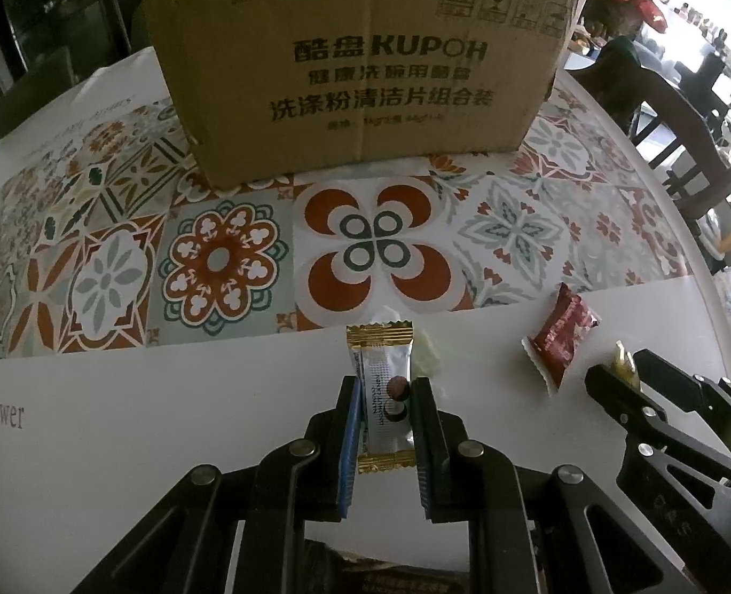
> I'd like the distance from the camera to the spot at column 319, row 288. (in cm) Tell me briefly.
Around 16.7cm.
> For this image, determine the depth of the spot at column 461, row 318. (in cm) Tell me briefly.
Somewhere near 16.1cm.
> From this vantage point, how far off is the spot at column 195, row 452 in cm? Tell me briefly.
Roughly 12.9cm.
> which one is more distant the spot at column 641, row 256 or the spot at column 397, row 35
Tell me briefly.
The spot at column 641, row 256 is further.
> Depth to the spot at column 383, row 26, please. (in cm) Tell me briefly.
Looks like 11.6cm.
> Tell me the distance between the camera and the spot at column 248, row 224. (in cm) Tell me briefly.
I'd say 18.4cm.
